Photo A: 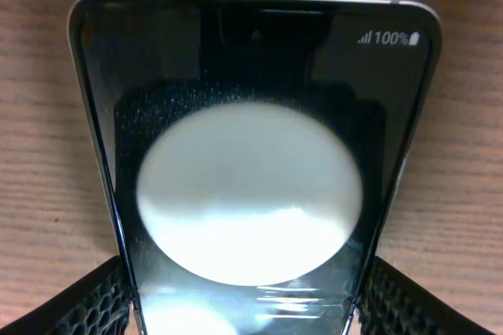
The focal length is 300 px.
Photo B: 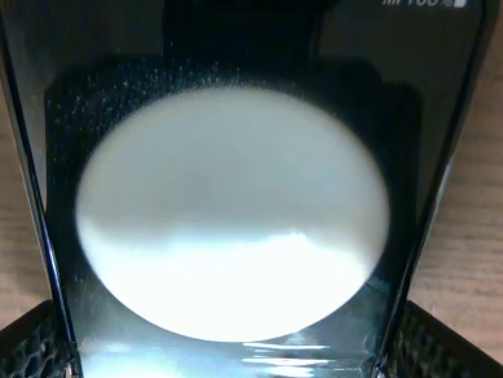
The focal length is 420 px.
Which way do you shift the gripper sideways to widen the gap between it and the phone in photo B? Left.
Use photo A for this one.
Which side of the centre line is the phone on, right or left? Right.
